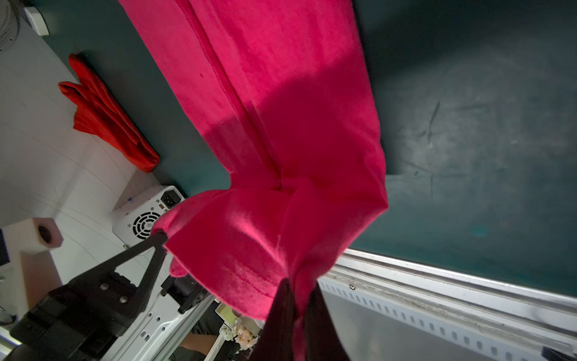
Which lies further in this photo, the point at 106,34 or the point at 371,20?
the point at 106,34

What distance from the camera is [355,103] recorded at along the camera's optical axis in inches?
5.79

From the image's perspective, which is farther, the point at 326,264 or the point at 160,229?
the point at 160,229

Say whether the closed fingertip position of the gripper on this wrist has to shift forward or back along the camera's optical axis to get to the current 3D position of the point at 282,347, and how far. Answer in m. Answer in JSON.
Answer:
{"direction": "back", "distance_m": 0.035}

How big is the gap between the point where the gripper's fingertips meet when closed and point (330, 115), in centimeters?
11.9

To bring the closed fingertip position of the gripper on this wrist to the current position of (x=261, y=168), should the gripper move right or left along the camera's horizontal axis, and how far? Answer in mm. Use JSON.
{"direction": "left", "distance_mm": 35}

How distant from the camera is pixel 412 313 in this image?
0.810ft

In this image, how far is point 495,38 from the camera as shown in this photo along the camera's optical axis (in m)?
0.098

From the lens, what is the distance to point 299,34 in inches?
5.43

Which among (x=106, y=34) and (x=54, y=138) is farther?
(x=54, y=138)

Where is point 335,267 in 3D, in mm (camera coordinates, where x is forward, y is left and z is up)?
(296, -66, -122)

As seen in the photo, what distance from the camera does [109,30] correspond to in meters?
0.284

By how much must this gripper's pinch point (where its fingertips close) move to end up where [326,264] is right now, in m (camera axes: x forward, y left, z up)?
(0.003, -0.017, 0.011)

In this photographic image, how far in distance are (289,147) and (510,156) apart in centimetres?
15.3

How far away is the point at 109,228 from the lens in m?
0.562

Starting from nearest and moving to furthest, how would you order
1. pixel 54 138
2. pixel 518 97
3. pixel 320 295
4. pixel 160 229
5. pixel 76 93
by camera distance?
pixel 320 295, pixel 518 97, pixel 160 229, pixel 76 93, pixel 54 138

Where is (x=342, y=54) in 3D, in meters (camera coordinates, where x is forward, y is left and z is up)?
(0.134, -0.034, 0.076)

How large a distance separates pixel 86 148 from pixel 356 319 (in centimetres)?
73.1

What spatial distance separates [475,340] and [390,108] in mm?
251

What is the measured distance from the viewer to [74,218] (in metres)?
0.511

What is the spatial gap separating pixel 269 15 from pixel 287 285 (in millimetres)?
159

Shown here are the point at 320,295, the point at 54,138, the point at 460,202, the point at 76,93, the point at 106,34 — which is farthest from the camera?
the point at 54,138

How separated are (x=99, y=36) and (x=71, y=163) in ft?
1.194

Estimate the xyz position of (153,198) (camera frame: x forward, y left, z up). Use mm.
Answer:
(473, 321, -44)

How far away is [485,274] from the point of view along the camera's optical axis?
0.169 m

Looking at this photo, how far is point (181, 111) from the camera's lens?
29.3cm

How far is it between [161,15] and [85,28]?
0.239 metres
